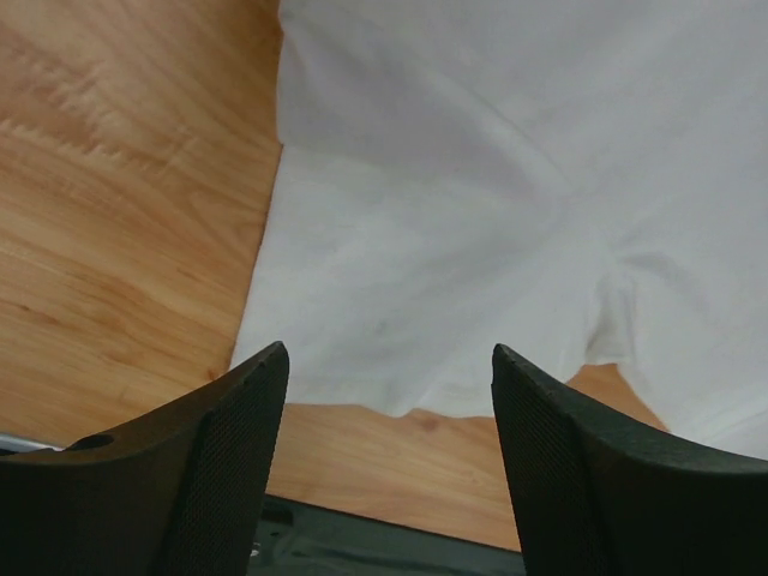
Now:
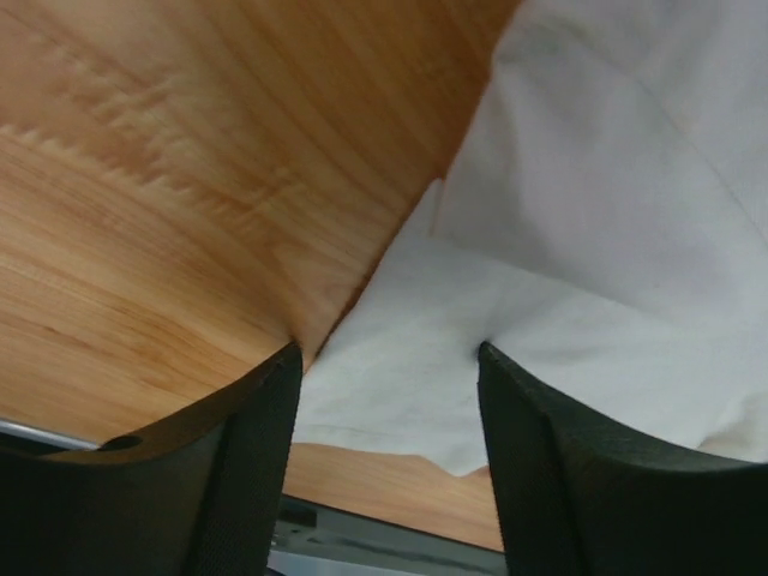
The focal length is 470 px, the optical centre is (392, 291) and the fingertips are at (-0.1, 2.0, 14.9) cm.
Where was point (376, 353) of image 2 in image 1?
[292, 285]
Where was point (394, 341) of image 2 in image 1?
[303, 268]
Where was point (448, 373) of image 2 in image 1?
[357, 298]
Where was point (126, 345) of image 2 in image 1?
[88, 315]
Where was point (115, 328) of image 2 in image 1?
[77, 297]
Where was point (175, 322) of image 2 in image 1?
[126, 282]
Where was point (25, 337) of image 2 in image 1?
[4, 320]
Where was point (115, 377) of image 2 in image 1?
[82, 355]
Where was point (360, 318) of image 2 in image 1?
[270, 251]
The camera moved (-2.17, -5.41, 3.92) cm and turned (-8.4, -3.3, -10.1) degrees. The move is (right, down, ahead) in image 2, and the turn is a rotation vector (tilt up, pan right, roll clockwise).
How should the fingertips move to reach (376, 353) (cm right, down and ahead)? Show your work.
In image 1: (292, 285)
Lens distortion: small
Without the rotation = (292, 285) rotated by (8.4, 3.3, 10.1) degrees = (327, 201)
Disparity in y = 201 - 353 = -152 px
Pixels from centre = 201 - 291 = -90 px
Depth = (focal length * move down - pixels from centre * move ahead) / disparity = (470 * (-5.41) - (-90) * 3.92) / (-152) = (-2542.7 - (-352.8)) / (-152) = -2189.9 / (-152) = 14.4 cm
Right of the camera = (x - centre x) * depth / focal length = (376 - 392) * 14.4 / 470 = -0.5 cm
Down from the camera = (y - centre y) * depth / focal length = (353 - 291) * 14.4 / 470 = 1.9 cm
Offset = (right, down, depth) - fingertips = (-0.5, 1.9, 14.4) - (-0.1, 2.0, 14.9) = (-0.4, -0.1, -0.5) cm
Is that point where the fingertips would close? yes
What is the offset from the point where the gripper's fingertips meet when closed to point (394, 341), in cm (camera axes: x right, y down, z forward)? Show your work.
In image 1: (303, 268)
Lens distortion: small
Without the rotation = (303, 268) rotated by (8.4, 3.3, 10.1) degrees = (341, 186)
Disparity in y = 186 - 341 = -155 px
Pixels from centre = 186 - 291 = -105 px
Depth = (focal length * move down - pixels from centre * move ahead) / disparity = (470 * (-5.41) - (-105) * 3.92) / (-155) = (-2542.7 - (-411.6)) / (-155) = -2131.1 / (-155) = 13.7 cm
Right of the camera = (x - centre x) * depth / focal length = (394 - 392) * 13.7 / 470 = 0.1 cm
Down from the camera = (y - centre y) * depth / focal length = (341 - 291) * 13.7 / 470 = 1.5 cm
Offset = (right, down, depth) - fingertips = (0.1, 1.5, 13.7) - (-0.1, 2.0, 14.9) = (0.2, -0.5, -1.2) cm
Is that point where the fingertips would close? maybe
